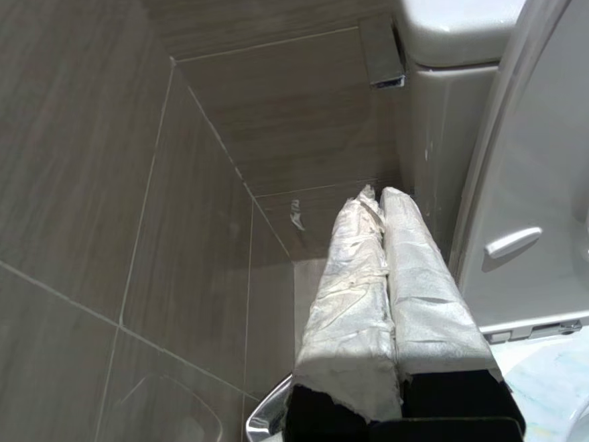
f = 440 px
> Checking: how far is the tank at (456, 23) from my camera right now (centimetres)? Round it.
26 centimetres.
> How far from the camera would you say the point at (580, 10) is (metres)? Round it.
0.21 metres.
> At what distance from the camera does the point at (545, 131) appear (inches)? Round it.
10 inches.
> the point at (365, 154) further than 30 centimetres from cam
Yes.
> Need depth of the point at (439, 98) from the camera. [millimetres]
293 millimetres.
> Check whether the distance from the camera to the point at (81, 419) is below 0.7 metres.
Yes.
